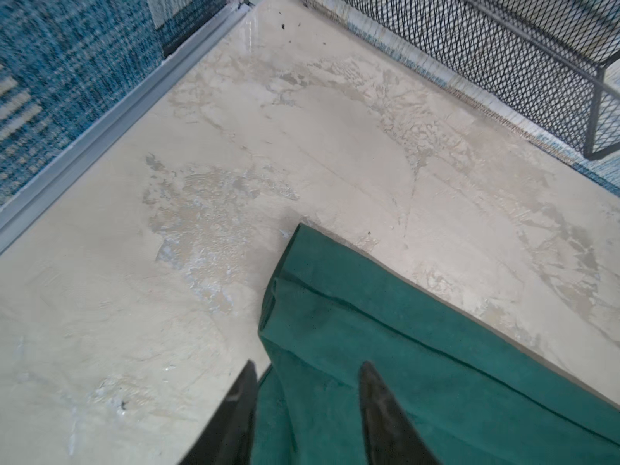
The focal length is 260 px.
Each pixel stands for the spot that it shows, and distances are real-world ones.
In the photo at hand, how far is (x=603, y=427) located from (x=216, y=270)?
351 millimetres

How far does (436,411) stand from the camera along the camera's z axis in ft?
0.688

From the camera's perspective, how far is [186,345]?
0.189 m

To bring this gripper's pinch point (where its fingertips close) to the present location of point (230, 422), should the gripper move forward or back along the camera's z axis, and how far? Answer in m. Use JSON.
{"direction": "back", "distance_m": 0.028}

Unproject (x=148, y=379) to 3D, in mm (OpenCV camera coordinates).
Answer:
(-110, 93, 178)

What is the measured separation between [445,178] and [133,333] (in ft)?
1.039

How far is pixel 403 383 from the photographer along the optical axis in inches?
8.27

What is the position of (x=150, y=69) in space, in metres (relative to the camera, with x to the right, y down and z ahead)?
(-0.190, -0.182, 0.303)

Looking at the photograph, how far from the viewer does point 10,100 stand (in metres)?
0.199

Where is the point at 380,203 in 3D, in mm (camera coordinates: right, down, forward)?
(70, -28, 259)

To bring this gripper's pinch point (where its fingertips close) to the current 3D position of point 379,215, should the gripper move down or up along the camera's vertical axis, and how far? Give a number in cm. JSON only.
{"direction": "up", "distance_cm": 6.4}

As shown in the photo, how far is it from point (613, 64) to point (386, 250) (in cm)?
30.7

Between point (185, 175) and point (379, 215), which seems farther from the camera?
point (379, 215)

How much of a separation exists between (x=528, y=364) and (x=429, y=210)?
149mm

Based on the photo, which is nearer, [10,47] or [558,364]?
[10,47]

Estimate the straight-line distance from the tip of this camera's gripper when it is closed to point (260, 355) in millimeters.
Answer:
114

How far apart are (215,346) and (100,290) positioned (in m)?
0.091

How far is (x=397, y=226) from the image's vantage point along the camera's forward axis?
25.5 centimetres

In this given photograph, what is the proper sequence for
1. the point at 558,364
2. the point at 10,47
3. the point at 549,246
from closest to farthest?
1. the point at 10,47
2. the point at 558,364
3. the point at 549,246

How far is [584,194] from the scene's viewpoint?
324 mm

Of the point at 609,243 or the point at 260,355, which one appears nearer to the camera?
the point at 260,355

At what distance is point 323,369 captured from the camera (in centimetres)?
20.1

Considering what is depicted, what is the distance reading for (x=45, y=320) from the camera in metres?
0.176

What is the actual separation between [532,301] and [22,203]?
1.621ft

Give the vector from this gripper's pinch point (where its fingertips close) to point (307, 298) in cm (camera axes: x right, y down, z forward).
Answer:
(0.0, 0.1, 11.6)

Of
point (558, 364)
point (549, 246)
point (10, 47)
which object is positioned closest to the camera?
point (10, 47)

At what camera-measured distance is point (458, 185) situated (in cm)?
28.6
